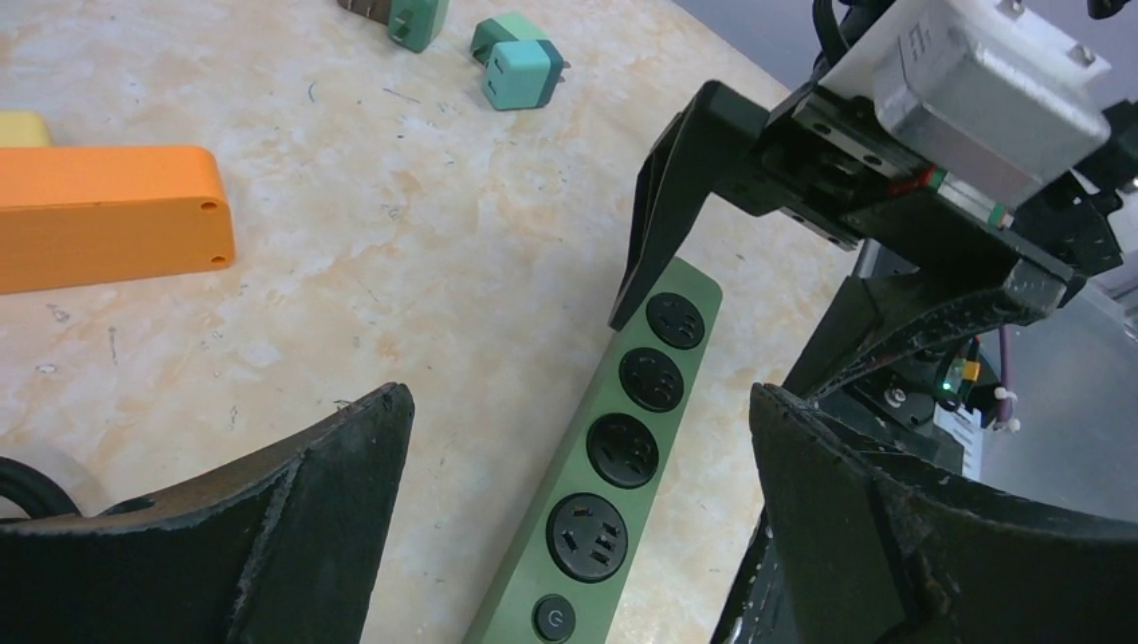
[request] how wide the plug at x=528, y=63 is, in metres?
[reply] approximately 0.052 metres
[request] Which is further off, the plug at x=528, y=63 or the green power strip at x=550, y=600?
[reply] the plug
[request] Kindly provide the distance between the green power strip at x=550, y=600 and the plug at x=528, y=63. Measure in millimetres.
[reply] approximately 325 millimetres
